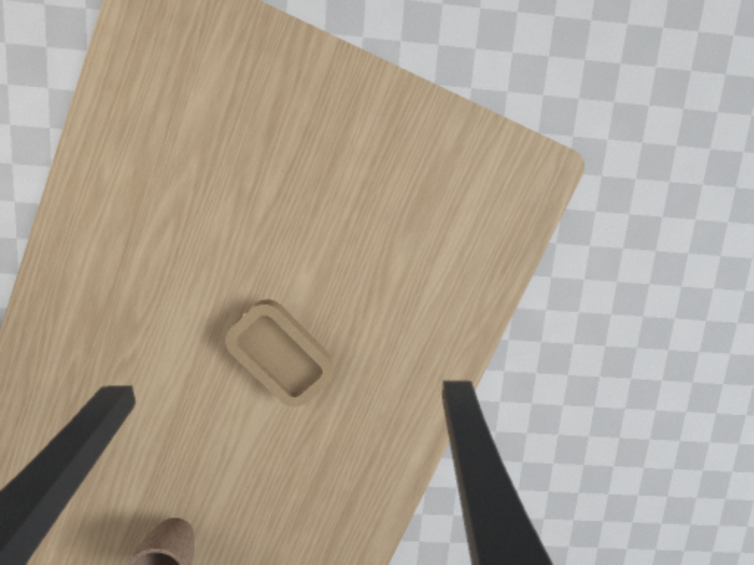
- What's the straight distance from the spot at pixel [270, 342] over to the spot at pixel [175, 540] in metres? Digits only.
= 0.17
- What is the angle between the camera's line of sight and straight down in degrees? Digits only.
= 13
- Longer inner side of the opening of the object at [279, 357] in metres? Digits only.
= 0.07
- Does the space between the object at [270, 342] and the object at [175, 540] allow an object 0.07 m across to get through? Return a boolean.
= true
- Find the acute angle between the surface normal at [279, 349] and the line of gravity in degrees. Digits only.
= 0
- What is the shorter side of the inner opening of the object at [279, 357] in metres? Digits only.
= 0.03
